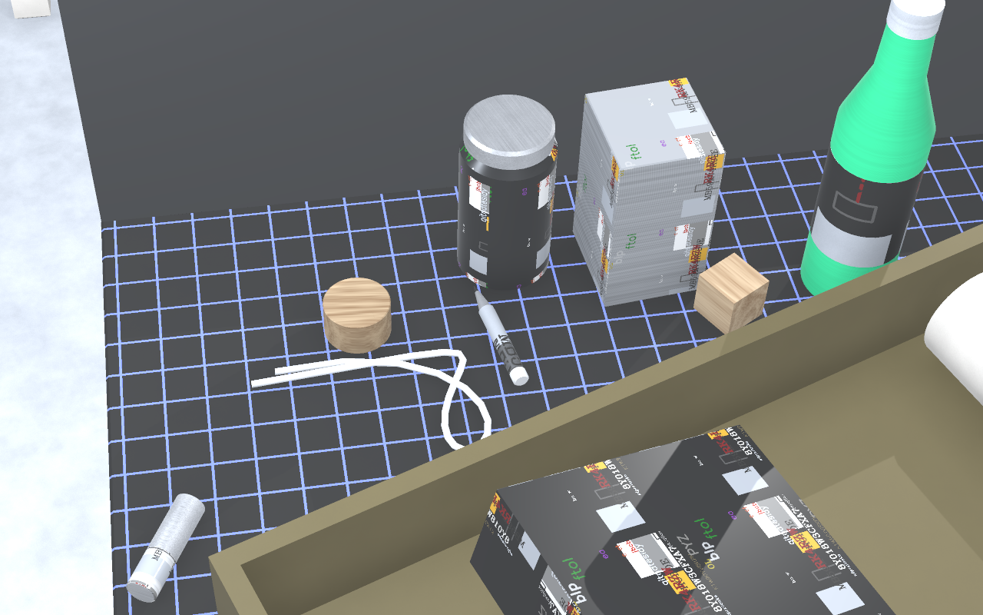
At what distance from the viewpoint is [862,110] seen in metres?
1.03

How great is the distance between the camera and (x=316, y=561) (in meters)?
0.93

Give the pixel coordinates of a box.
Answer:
(646,190)

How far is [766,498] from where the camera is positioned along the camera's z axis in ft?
3.12

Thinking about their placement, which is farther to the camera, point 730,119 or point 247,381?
point 730,119

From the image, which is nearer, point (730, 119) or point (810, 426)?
point (810, 426)

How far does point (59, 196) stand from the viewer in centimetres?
219.7

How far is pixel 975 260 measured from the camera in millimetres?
1085

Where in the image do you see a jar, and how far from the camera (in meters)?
(506,191), 1.061 meters

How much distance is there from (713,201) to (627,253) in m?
0.06

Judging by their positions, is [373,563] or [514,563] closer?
[514,563]

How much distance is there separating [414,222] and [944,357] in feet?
1.19

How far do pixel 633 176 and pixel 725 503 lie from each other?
0.22 m

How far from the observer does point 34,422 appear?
1.95 metres

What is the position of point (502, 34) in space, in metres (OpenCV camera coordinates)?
(0.008, -0.195, 1.227)

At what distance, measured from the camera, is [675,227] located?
1.09m

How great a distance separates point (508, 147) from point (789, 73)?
34.7cm

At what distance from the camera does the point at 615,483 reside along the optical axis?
928mm

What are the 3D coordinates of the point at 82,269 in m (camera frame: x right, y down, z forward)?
(-0.503, -0.047, 2.113)
